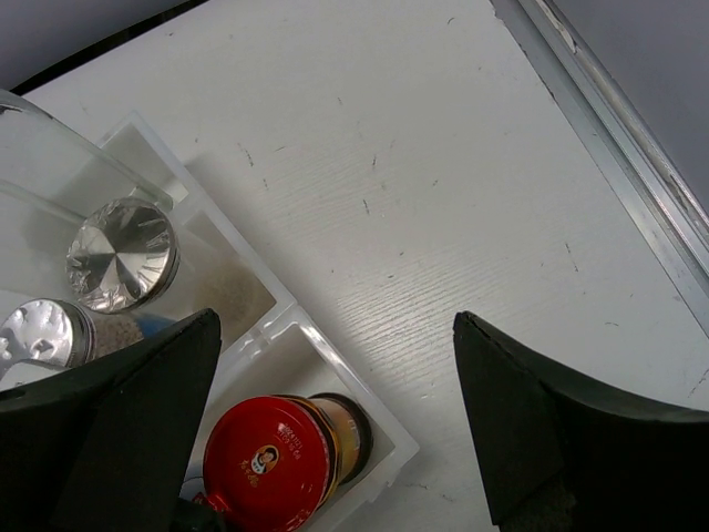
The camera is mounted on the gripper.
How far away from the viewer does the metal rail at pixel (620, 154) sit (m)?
~0.369 m.
